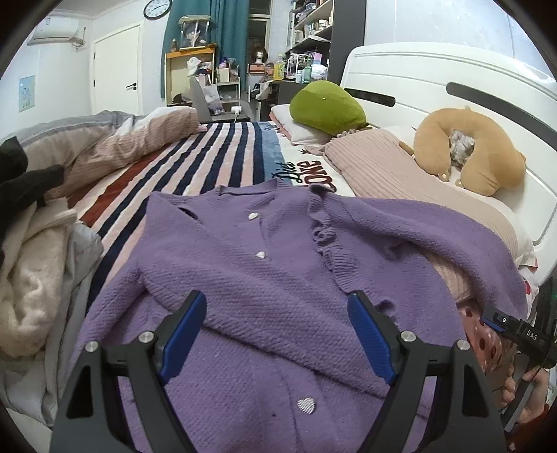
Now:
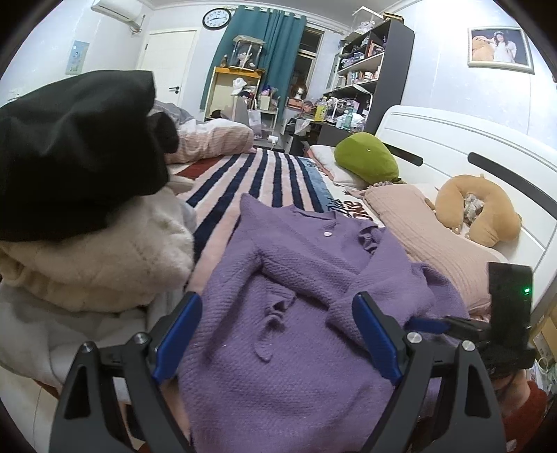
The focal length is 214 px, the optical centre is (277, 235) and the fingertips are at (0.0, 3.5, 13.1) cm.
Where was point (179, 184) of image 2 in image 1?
[60, 220]
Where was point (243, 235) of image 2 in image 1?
[137, 248]
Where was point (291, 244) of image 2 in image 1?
[181, 249]
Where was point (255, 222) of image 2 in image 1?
[149, 229]
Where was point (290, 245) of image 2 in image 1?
[175, 253]
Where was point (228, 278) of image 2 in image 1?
[97, 313]
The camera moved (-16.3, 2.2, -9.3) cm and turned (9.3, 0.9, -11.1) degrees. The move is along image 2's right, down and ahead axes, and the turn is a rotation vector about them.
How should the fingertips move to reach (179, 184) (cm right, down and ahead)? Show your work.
Match in image 1: (60, 220)
Lens distortion: too large to triangulate
Depth: about 27.3 cm
Right of the camera: about -13.8 cm
Down from the camera: about -7.2 cm
From the fingertips = (right, down, depth) - fingertips = (-13.8, -7.2, 27.3) - (0.0, 3.5, 13.1) = (-13.8, -10.7, 14.2) cm
Between the fingers? no
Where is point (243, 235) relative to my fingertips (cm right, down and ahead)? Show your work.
Match in image 1: (137, 248)
Lens distortion: too large to triangulate
Depth: about 35.7 cm
Right of the camera = (x - centre x) * depth / focal length = (243 - 277) * 35.7 / 214 = -5.7 cm
Down from the camera = (y - centre y) * depth / focal length = (235 - 235) * 35.7 / 214 = 0.0 cm
From the fingertips = (right, down, depth) - fingertips = (-5.7, 0.0, 35.7) - (0.0, 3.5, 13.1) = (-5.7, -3.5, 22.6) cm
Between the fingers? no
